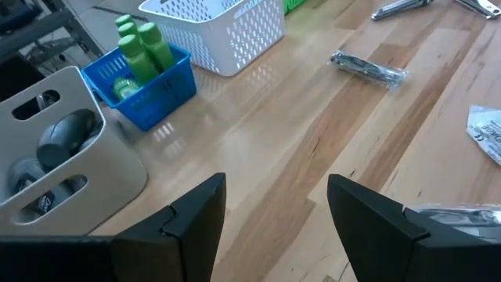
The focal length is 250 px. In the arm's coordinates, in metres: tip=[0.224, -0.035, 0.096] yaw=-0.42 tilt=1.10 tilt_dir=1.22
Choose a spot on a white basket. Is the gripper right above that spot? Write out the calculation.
White basket: pixel (227, 30)
Where the gripper would land: (286, 262)
Offset right in the picture: about -0.045 m
Offset up in the picture: about 0.243 m
Picture right, in the arm's axes = (cos(yaw), sin(yaw)) = (cos(-0.42), sin(-0.42)) = (0.913, -0.408)
Picture up, in the arm's axes = (-sin(yaw), cos(yaw)) = (0.408, 0.913)
Move = offset right * picture right + offset up * picture up = -0.045 * (0.913, -0.408) + 0.243 * (0.408, 0.913) = (0.058, 0.240) m
Target = tip + move = (0.224, -0.035) + (0.058, 0.240) = (0.282, 0.205) m
Distance to move = sqrt(0.058^2 + 0.240^2) = 0.247 m
Lined up (within 0.02 m)? 0.247 >= 0.02, so no
